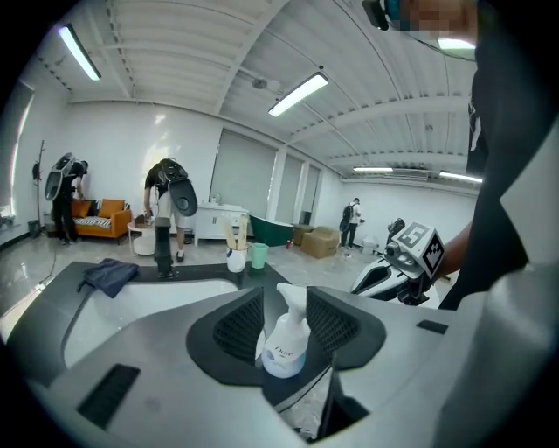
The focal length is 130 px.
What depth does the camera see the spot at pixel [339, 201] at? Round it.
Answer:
4.7 meters
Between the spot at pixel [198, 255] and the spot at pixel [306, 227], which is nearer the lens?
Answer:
the spot at pixel [198, 255]
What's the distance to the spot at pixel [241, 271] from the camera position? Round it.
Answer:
0.5 meters
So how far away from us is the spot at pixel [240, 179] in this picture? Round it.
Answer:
3.1 meters
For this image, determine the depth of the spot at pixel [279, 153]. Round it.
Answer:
3.4 meters
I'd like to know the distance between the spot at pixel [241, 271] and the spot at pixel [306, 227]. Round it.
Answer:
3.1 meters
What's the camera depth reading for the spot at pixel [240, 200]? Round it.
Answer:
3.2 meters
